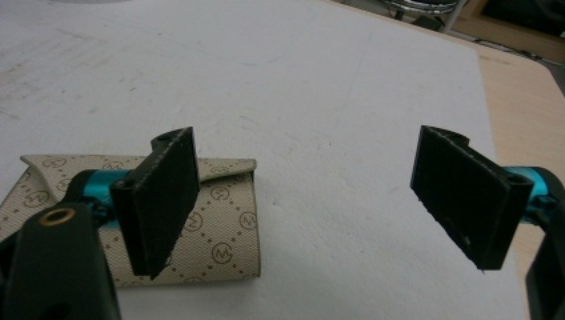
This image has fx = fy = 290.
Operator: What's the camera's distance to the white mat at 320,86 in mm? No need to be exact. Number only.
Robot: 249
Operator: Work out which of the beige monogrammed pouch at 220,226 and pixel 508,23 is closer to the camera.
Robot: beige monogrammed pouch at 220,226
Operator: Quick check: how far is the beige monogrammed pouch at 220,226 from the white mat at 320,86 in mm? No need to be exact. Number only.
Robot: 166
Operator: How far away from the viewer does pixel 424,44 sit in mm? No need to be exact. Number only.
Robot: 340
Operator: From where this photo was taken, how far away is pixel 305,164 in mm? No need to be exact. Number only.
Robot: 186
Operator: Is pixel 381,166 set back farther from the camera than pixel 195,159? Yes or no?
Robot: yes
Operator: 300 mm — is pixel 352,150 closer than that to the camera? Yes or no?
Robot: yes
Operator: Is pixel 33,111 more distant from the camera than 100 mm? Yes or no?
Robot: yes
